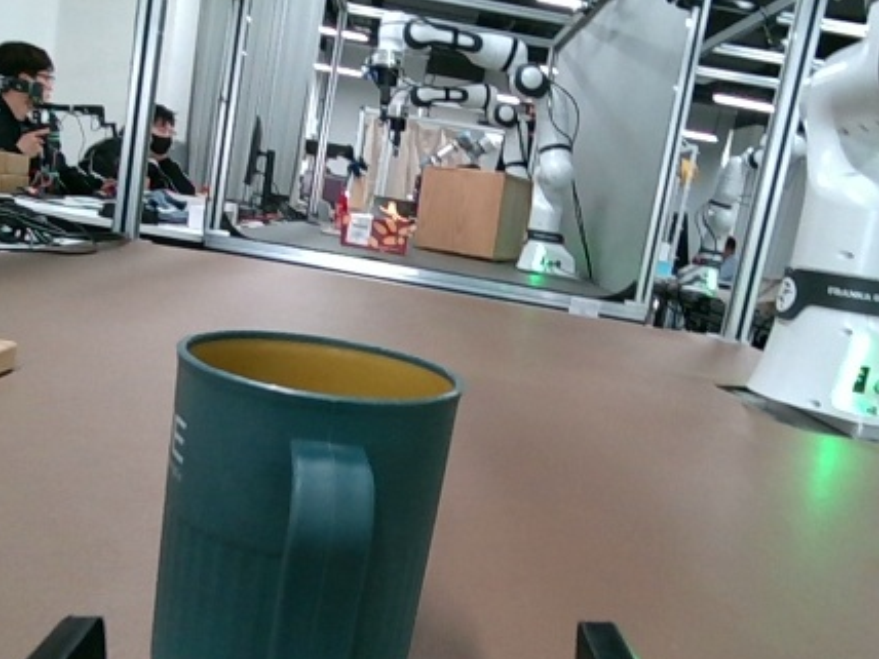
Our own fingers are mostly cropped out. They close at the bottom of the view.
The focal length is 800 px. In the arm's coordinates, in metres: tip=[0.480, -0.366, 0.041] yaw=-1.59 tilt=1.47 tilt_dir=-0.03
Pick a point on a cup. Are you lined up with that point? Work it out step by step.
Cup: at (302, 543)
Spot straight below the gripper: below the image
Offset right in the image ≈ -0.011 m
Offset up in the image ≈ 0.006 m
Image right, in the arm's axes = (cos(yaw), sin(yaw)) = (cos(-1.59), sin(-1.59)) = (-0.019, -1.000)
Image up, in the arm's axes = (-sin(yaw), cos(yaw)) = (1.000, -0.019)
Move = offset right × image right + offset up × image up = -0.011 × (-0.019, -1.000) + 0.006 × (1.000, -0.019) = (0.006, 0.011) m
New position = tip + move = (0.480, -0.366) + (0.006, 0.011) = (0.486, -0.355) m
Distance to move = √(0.006² + 0.011²) = 0.013 m
Lined up (within 0.02 m)? 0.013 < 0.02, so yes
